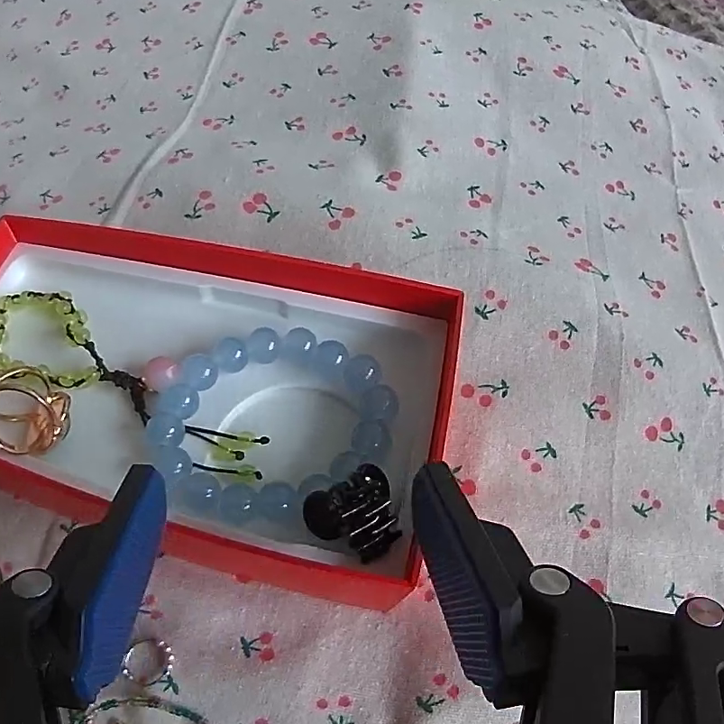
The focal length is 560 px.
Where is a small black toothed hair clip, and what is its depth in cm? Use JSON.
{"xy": [353, 512], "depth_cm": 13.4}
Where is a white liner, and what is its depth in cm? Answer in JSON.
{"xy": [411, 346], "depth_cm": 17.4}
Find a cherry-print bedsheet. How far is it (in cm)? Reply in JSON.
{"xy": [604, 151], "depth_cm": 27.7}
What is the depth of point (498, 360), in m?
0.21
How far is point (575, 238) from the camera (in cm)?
24.8
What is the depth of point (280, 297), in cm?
18.6
